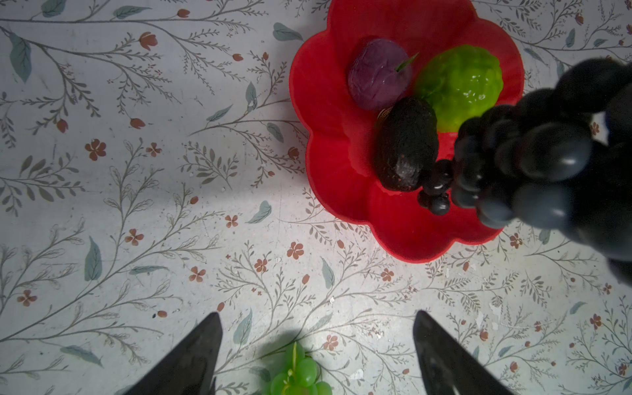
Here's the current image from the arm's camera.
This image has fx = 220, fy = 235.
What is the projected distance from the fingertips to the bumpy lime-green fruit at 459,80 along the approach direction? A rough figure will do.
155 millimetres

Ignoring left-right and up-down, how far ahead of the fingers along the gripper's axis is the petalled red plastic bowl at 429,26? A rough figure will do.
224 millimetres

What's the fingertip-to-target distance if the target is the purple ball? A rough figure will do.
187 millimetres

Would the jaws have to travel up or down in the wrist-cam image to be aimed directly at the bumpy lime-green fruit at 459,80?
Up

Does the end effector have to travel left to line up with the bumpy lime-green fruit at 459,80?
No

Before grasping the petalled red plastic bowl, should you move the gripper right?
Yes

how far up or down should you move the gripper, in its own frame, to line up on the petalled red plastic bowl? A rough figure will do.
Up 134 millimetres

